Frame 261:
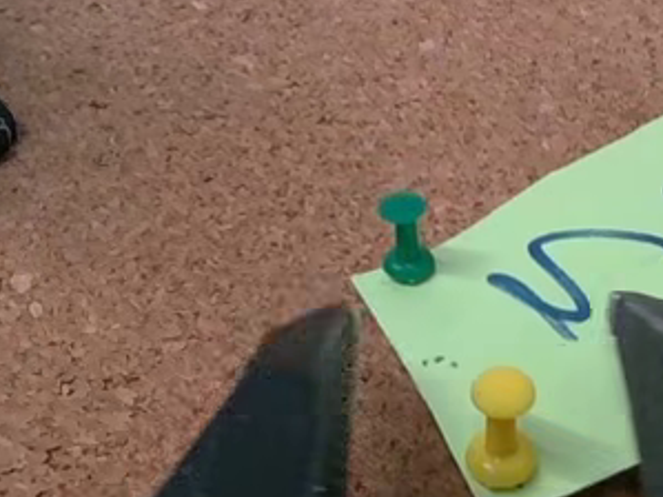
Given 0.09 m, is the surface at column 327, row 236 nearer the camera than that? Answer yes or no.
no

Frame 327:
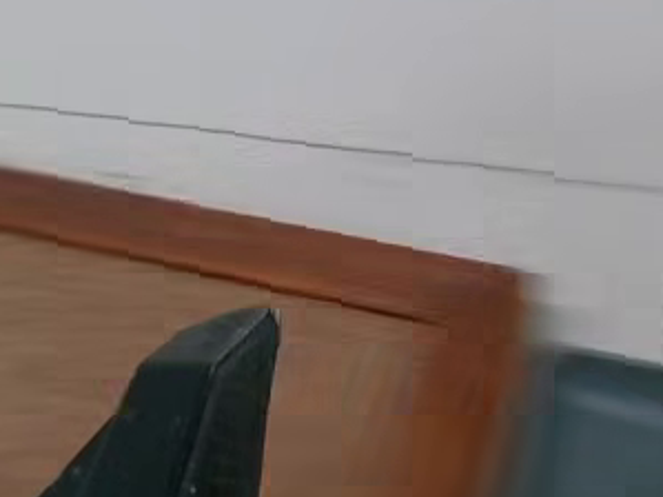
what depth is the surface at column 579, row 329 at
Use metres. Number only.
0.184

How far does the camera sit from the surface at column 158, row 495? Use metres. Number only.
0.065

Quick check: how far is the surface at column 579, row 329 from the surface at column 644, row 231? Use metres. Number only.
0.040

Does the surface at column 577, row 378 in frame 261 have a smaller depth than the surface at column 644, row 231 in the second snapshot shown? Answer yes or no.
yes

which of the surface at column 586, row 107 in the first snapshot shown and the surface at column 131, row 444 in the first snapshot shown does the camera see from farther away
surface at column 586, row 107 in the first snapshot shown

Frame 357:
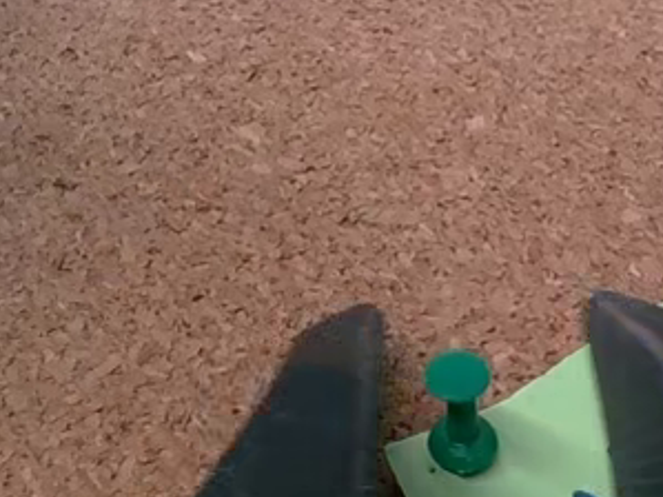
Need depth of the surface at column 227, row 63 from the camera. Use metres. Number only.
0.157

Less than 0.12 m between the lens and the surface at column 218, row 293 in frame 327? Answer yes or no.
no

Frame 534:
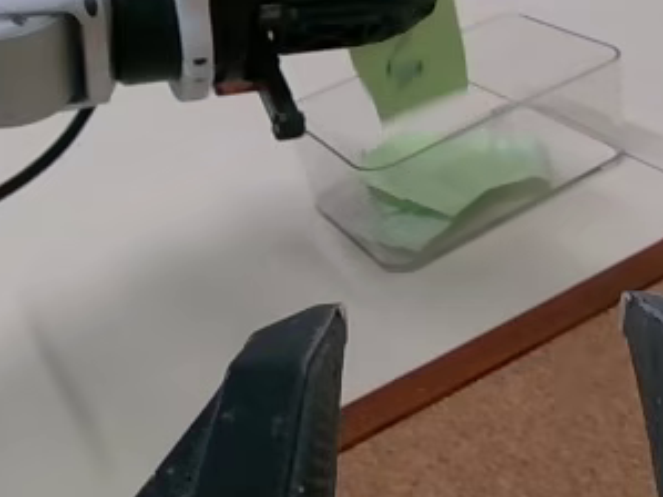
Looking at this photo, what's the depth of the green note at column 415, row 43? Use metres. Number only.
0.416

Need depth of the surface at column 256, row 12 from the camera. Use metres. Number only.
0.339

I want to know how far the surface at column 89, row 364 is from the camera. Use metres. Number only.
0.391

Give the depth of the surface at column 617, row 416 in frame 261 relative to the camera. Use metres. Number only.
0.105

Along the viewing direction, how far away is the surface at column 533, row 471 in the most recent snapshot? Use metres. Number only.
0.275

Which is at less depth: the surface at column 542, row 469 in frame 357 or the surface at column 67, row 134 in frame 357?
surface at column 542, row 469 in frame 357

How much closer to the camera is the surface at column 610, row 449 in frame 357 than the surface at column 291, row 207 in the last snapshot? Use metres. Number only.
0.369

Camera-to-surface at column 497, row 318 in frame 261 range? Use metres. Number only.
0.115

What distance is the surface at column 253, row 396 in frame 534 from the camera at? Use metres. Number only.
0.075

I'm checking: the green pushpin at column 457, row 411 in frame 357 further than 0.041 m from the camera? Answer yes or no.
yes

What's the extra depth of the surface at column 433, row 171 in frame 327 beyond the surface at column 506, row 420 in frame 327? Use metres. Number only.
0.069

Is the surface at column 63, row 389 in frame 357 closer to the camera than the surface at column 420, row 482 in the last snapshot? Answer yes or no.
yes

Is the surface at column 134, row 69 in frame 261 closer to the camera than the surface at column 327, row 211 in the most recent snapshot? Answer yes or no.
yes

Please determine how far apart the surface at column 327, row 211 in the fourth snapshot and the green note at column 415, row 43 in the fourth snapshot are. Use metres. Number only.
0.096

